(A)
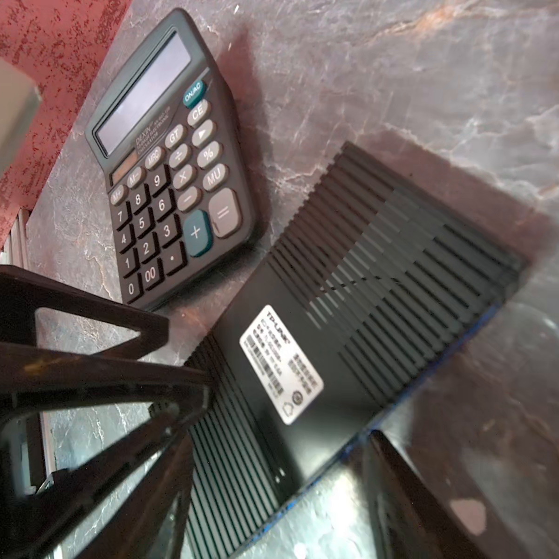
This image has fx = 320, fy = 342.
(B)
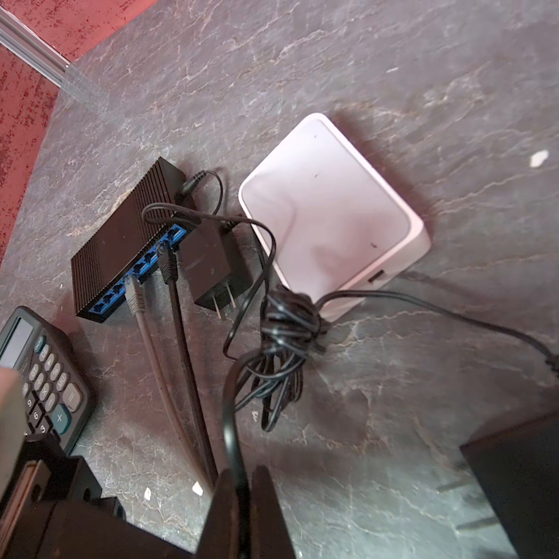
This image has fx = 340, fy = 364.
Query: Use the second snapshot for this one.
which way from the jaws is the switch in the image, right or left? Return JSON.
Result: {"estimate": "left"}
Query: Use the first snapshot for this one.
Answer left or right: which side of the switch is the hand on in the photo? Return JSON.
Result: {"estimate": "left"}
